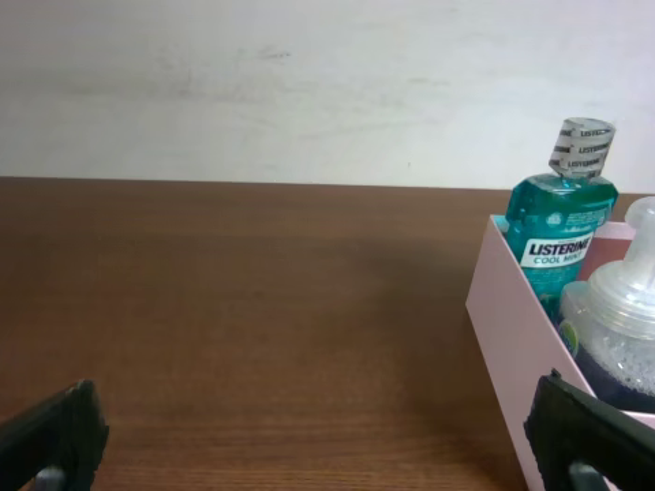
the teal bottle at pixel [562, 202] vs the box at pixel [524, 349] gripper proximity	the box
the foam pump bottle at pixel [624, 307] approach depth from the fingertips	111 millimetres
the foam pump bottle at pixel [624, 307] L/R of the gripper	right
